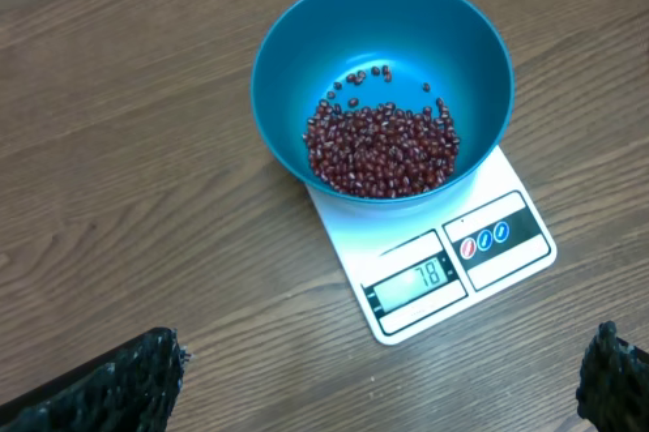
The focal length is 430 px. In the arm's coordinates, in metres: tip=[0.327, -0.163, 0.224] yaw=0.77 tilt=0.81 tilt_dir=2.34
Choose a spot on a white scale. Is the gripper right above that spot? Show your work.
White scale: pixel (445, 266)
Going straight down, the gripper lands at: (385, 358)
Error right in the image ~ 0.045 m
Error up in the image ~ 0.065 m
Image right, in the arm's axes = (cos(yaw), sin(yaw)) = (cos(0.77), sin(0.77)) = (0.718, 0.696)
Image up, in the arm's axes = (-sin(yaw), cos(yaw)) = (-0.696, 0.718)
Move = error right * image right + error up * image up = 0.045 * (0.718, 0.696) + 0.065 * (-0.696, 0.718) = (-0.013, 0.078) m
Goal = tip + move = (0.327, -0.163) + (-0.013, 0.078) = (0.314, -0.085) m
Distance to move = sqrt((-0.013)**2 + 0.078**2) = 0.079 m
Lined up (within 0.02 m)? 0.079 >= 0.02, so no
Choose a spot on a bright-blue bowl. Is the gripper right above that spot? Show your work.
Bright-blue bowl: pixel (383, 88)
Going straight down, the gripper lands at: (385, 358)
Error right in the image ~ -0.004 m
Error up in the image ~ 0.204 m
Image right, in the arm's axes = (cos(yaw), sin(yaw)) = (cos(0.77), sin(0.77)) = (0.718, 0.696)
Image up, in the arm's axes = (-sin(yaw), cos(yaw)) = (-0.696, 0.718)
Move = error right * image right + error up * image up = -0.004 * (0.718, 0.696) + 0.204 * (-0.696, 0.718) = (-0.145, 0.144) m
Goal = tip + move = (0.327, -0.163) + (-0.145, 0.144) = (0.182, -0.019) m
Distance to move = sqrt((-0.145)**2 + 0.144**2) = 0.204 m
Lined up (within 0.02 m)? 0.204 >= 0.02, so no
